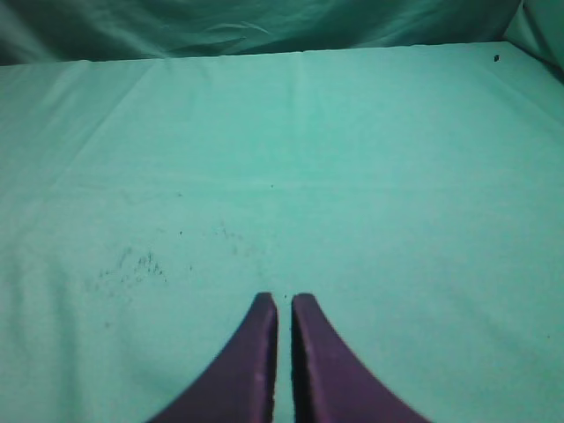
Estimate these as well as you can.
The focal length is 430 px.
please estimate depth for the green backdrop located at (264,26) 67.5 cm
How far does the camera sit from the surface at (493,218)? 33.8 cm
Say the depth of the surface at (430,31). 64.7 cm
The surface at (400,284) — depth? 29.5 cm
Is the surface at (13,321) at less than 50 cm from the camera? yes
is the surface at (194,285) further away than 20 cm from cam yes
